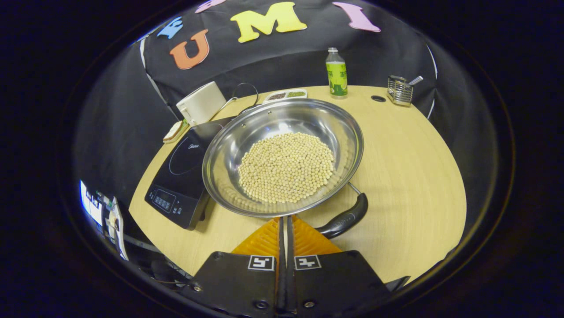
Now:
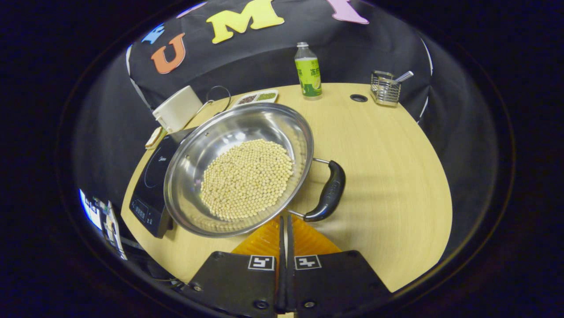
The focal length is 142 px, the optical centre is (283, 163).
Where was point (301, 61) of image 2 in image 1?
[332, 64]
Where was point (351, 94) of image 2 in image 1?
[371, 95]
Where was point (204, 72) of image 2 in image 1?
[229, 69]
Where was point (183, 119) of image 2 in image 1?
[208, 113]
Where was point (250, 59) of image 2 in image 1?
[275, 60]
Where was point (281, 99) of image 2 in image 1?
[310, 97]
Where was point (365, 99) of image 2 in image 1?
[384, 99]
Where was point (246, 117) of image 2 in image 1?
[288, 110]
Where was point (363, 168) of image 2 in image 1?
[393, 151]
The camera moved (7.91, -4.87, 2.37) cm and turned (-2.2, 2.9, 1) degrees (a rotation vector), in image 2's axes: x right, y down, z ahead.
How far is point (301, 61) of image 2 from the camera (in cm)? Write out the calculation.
In image 1: (332, 64)
Lens distortion: too large to triangulate
Depth ≈ 27.5 cm
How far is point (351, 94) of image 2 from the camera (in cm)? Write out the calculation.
In image 1: (371, 95)
Lens distortion: too large to triangulate
Depth ≈ 36.7 cm
